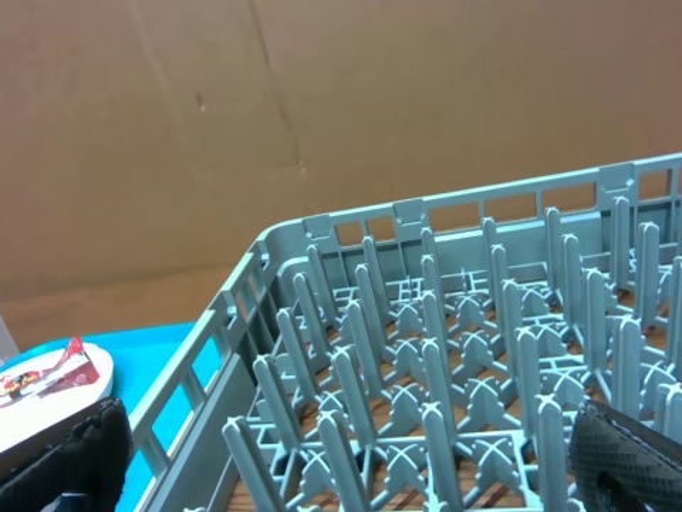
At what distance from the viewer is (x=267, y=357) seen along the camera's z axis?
0.940 ft

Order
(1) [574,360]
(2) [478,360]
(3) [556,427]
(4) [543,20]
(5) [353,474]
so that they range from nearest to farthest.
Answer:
(3) [556,427], (5) [353,474], (1) [574,360], (2) [478,360], (4) [543,20]

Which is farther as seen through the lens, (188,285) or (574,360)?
(188,285)

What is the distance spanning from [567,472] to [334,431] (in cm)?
11.6

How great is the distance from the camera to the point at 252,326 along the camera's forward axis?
0.399 m

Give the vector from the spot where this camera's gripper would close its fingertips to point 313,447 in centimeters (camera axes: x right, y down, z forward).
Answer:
(-2.0, 9.5, 21.9)

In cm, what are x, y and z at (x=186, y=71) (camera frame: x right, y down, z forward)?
(-19.0, -22.7, 56.9)

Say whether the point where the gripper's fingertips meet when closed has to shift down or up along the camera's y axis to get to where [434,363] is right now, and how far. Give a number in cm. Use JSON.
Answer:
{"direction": "down", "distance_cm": 2.6}

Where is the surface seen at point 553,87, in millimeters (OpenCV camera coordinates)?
(240, -190, 513)

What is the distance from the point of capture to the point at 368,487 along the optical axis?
0.281 m

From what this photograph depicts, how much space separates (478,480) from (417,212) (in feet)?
0.835

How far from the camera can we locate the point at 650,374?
27.0 centimetres

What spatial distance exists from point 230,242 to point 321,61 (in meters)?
0.282

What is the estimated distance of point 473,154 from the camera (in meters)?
0.561

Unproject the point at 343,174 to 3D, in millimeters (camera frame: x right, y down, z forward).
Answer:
(3, -106, 600)

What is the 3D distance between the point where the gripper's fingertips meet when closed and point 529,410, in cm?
21.2

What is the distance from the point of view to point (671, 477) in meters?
0.066

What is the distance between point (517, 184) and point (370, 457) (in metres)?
0.269

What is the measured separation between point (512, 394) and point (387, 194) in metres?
0.339

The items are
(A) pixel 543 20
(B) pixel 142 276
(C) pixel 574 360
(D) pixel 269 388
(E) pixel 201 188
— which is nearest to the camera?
(D) pixel 269 388

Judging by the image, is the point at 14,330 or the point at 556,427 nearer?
the point at 556,427

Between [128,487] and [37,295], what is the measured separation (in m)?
0.578

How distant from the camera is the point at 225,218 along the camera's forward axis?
2.155 feet

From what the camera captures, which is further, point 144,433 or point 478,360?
point 478,360

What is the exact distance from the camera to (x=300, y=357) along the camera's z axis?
345mm

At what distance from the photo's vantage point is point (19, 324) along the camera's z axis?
0.682 m

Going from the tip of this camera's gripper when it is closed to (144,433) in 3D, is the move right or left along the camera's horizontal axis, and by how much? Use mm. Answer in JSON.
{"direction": "left", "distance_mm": 108}
